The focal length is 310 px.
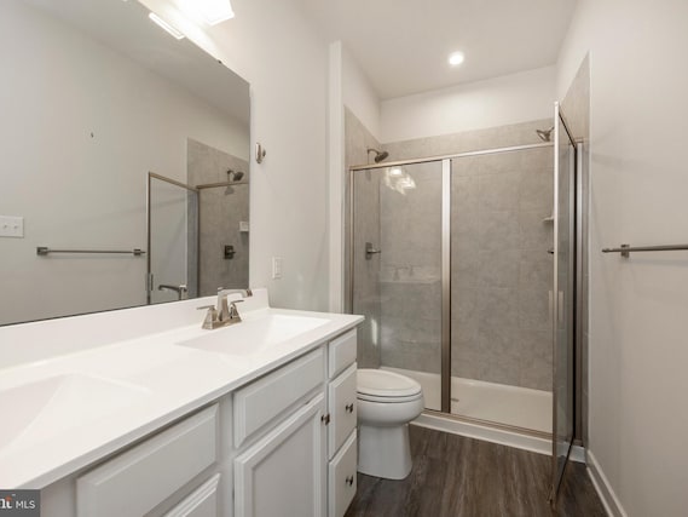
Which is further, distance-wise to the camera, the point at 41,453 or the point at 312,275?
the point at 312,275

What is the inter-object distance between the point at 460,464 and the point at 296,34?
8.67ft

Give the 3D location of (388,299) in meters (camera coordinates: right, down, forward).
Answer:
(0.38, 0.35, 2.69)

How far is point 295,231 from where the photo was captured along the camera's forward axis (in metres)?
1.87

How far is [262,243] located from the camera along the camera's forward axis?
1.60 meters

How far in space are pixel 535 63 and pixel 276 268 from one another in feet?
8.37

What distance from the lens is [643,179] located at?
1151 millimetres

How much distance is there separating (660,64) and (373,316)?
2112 mm

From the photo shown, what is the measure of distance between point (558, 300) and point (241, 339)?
140 cm

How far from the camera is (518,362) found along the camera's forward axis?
2.53 m

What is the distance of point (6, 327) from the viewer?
753mm

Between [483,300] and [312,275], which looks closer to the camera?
[312,275]

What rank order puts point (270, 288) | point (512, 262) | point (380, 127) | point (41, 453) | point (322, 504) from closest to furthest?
point (41, 453) < point (322, 504) < point (270, 288) < point (512, 262) < point (380, 127)

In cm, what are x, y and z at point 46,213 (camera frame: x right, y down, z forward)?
(-79, -12, 83)

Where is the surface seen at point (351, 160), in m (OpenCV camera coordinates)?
(0.06, -0.76, 2.43)

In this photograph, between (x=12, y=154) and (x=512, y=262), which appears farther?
(x=512, y=262)

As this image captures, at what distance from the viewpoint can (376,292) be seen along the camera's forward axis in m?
2.68

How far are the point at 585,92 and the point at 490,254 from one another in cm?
122

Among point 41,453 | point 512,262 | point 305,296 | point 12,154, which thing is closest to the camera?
point 41,453

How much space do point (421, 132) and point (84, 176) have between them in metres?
2.64

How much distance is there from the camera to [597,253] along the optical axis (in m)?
1.63

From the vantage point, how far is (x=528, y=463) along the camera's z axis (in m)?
1.75

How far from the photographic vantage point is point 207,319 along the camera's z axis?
1214 mm
